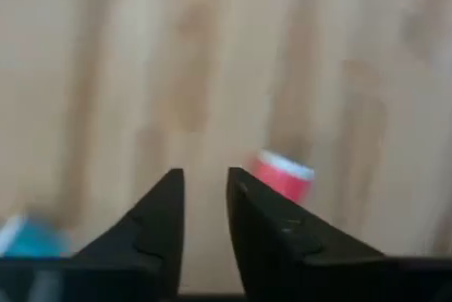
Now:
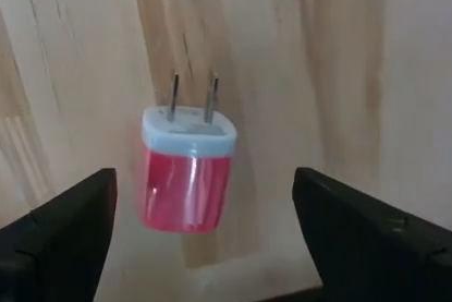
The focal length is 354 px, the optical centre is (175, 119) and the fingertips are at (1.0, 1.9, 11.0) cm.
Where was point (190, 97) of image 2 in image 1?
[280, 148]
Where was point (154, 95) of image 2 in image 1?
[265, 143]
